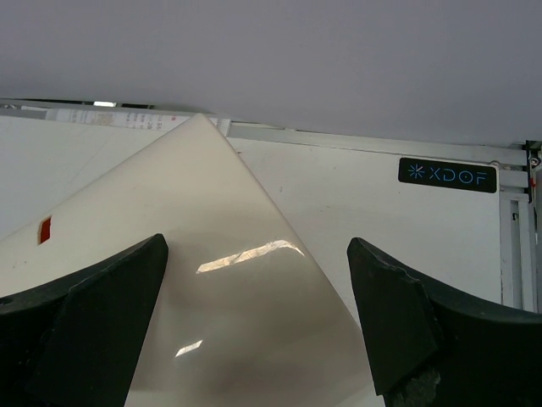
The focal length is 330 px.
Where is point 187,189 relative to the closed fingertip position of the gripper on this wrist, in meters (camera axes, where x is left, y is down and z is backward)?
(0.034, -0.026, -0.011)

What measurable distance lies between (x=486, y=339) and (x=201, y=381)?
0.116m

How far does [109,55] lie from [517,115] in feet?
1.636

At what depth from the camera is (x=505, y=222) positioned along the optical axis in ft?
1.268

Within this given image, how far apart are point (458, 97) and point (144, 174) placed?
35.0 cm

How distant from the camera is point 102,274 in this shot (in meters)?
0.097

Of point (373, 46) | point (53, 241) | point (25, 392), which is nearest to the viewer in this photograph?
point (25, 392)

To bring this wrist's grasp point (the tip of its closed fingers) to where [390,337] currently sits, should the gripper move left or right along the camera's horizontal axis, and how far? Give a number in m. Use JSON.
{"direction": "right", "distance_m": 0.043}

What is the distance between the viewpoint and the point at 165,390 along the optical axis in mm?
137

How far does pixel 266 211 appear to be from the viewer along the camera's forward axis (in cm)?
15.1

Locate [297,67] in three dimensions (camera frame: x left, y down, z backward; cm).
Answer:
(-3.0, -16.0, -37.5)

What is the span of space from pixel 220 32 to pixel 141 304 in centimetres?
32.0

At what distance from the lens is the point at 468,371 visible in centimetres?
6.3

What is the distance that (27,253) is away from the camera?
16.9 centimetres

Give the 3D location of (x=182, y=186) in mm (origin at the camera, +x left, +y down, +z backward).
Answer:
(43, -10, -162)

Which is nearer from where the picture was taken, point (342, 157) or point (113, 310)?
point (113, 310)

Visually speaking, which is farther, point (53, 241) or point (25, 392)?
point (53, 241)

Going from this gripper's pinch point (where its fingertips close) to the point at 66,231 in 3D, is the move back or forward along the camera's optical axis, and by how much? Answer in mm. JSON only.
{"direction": "forward", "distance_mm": 19}

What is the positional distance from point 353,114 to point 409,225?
0.158 m

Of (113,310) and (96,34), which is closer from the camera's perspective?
(113,310)

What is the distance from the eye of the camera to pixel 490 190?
0.388m

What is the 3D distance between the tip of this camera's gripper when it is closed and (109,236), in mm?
72

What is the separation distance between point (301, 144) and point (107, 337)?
1.266 ft

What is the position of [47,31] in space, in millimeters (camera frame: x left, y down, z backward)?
(276, -217, -404)

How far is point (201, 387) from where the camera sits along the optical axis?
0.453 feet

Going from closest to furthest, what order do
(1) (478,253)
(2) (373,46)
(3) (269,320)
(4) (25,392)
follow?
1. (4) (25,392)
2. (3) (269,320)
3. (2) (373,46)
4. (1) (478,253)

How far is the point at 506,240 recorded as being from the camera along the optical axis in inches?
14.92
